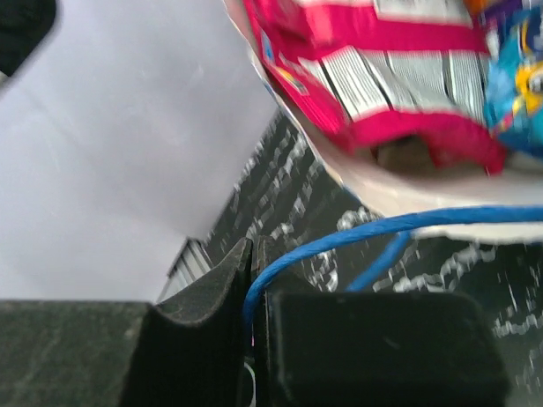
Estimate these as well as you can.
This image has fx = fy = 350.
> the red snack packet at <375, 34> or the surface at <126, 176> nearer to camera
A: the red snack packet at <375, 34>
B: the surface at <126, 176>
A
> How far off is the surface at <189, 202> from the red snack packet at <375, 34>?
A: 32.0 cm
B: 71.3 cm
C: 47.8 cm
C
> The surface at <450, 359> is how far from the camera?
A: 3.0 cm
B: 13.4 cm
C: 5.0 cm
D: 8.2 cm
A
